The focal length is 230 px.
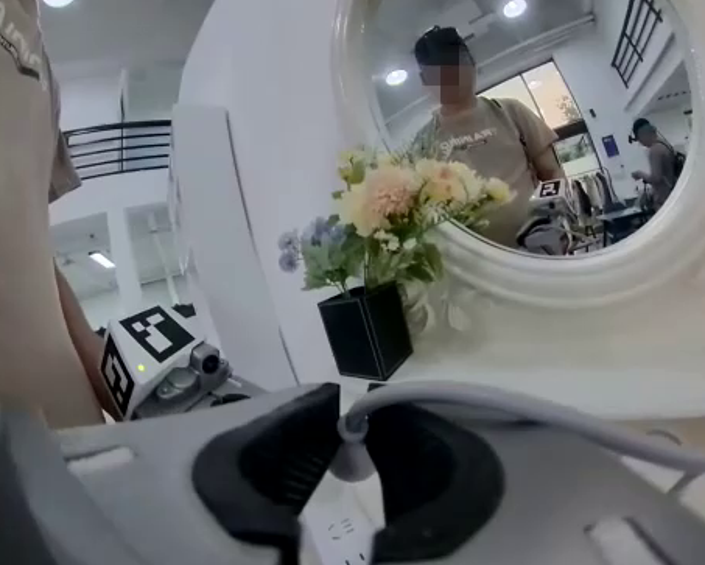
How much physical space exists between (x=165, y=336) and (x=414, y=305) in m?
0.318

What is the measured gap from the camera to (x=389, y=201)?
218 mm

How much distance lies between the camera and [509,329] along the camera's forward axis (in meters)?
0.269

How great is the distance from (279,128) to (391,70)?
41.9 centimetres

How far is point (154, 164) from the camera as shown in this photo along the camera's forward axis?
2378mm

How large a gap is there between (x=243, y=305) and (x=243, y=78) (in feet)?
3.164

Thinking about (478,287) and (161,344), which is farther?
(478,287)

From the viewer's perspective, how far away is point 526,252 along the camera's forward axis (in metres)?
0.245

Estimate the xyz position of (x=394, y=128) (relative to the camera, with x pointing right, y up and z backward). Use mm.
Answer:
(69, 253, -336)

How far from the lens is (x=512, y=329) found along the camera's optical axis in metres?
0.266

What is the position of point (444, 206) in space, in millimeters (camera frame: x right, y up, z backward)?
(83, 68, -197)

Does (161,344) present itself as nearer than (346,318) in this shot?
Yes

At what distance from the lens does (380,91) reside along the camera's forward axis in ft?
1.086

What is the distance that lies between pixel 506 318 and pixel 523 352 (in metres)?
0.050

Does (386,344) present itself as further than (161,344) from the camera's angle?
Yes

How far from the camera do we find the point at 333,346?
342 mm

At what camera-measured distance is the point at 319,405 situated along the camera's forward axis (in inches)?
3.59
